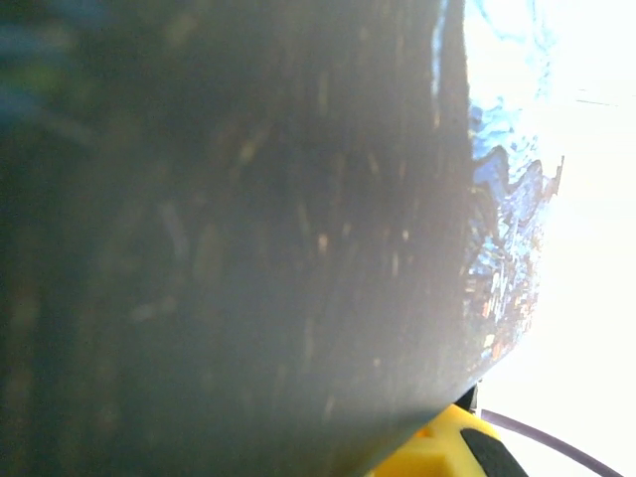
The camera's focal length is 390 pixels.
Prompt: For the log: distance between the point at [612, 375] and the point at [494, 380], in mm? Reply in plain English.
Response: A straight line from the point at [612, 375] to the point at [494, 380] would be 159 millimeters long.

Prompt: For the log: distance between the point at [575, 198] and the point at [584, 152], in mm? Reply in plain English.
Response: A straight line from the point at [575, 198] to the point at [584, 152] would be 77 millimeters long.

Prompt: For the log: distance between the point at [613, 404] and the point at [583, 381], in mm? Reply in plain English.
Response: A straight line from the point at [613, 404] to the point at [583, 381] would be 45 millimeters long.

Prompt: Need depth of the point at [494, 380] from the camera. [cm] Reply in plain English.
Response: The camera is separated from the point at [494, 380] by 58.3 centimeters.

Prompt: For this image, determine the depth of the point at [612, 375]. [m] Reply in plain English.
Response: The distance from the camera to the point at [612, 375] is 0.552 meters.

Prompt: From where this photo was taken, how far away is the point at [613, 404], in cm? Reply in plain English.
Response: In this image, the depth of the point at [613, 404] is roughly 54.6 centimeters.

